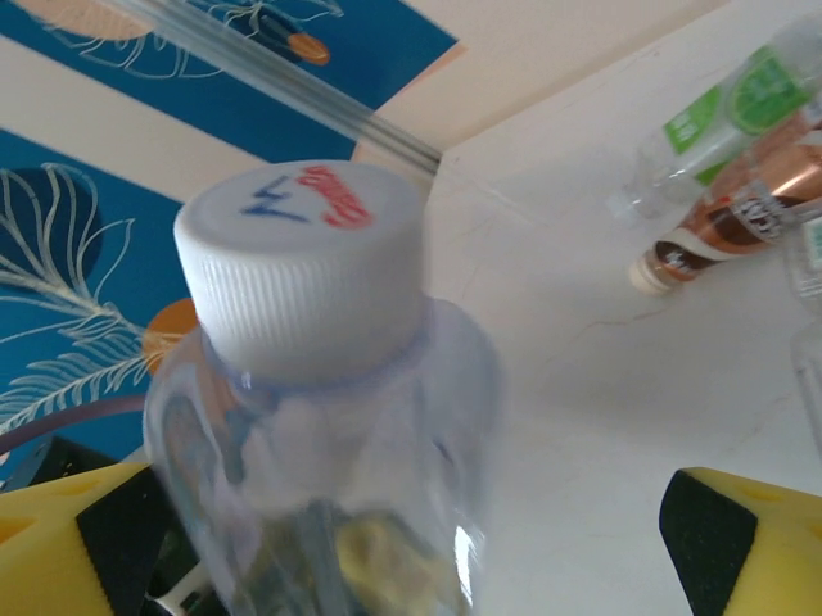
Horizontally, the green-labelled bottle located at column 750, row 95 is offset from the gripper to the right.
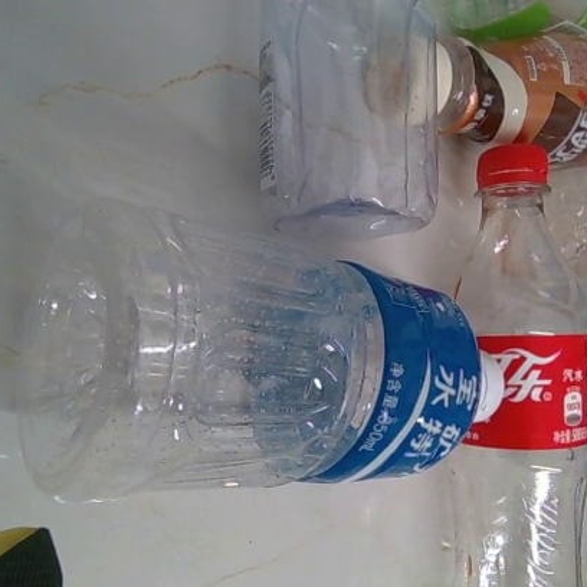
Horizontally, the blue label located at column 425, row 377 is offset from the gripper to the right.
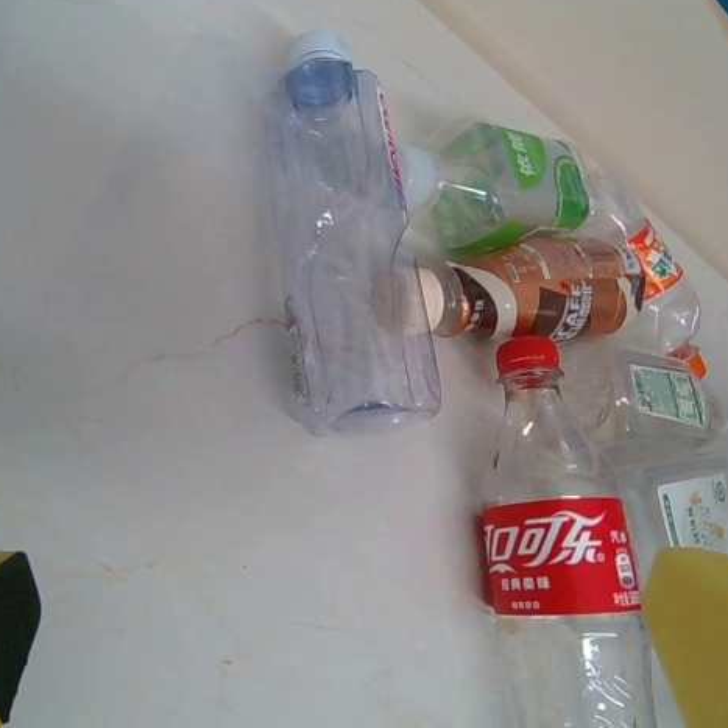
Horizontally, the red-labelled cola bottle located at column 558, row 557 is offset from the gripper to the right.
